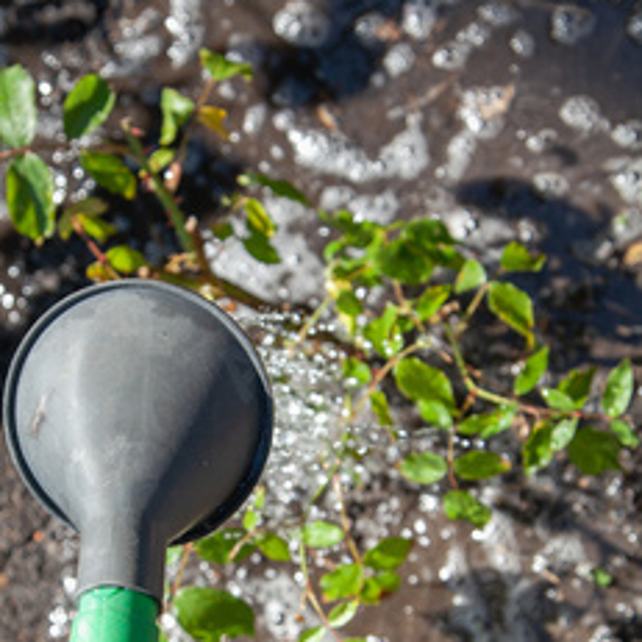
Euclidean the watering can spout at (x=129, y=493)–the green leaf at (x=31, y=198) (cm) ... 17.8
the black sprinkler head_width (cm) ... 9.8
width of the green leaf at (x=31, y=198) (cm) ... 1.9
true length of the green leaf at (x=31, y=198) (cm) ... 3.6
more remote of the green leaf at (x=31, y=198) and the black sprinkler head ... green leaf
